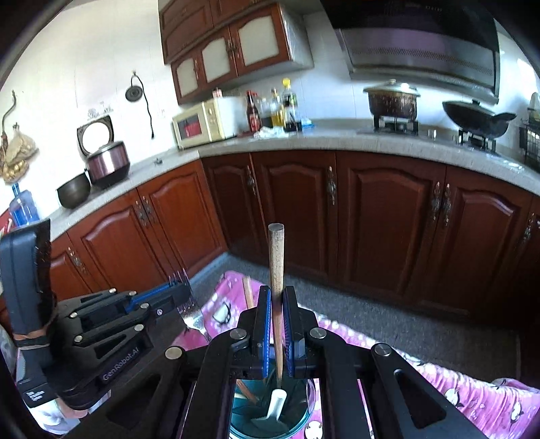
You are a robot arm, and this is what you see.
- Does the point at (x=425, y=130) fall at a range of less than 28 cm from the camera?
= no
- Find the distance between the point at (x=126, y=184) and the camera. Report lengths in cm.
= 77.8
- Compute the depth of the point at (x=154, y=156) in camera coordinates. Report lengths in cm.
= 129.5
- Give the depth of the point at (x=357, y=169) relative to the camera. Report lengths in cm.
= 65.0
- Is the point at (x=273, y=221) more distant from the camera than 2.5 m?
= no
